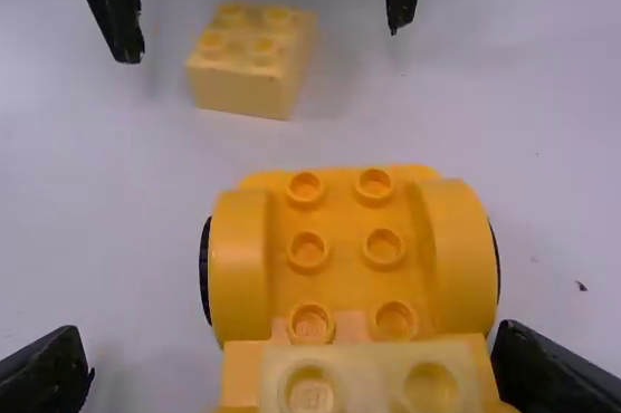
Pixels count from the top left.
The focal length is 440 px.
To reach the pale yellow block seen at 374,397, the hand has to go right.
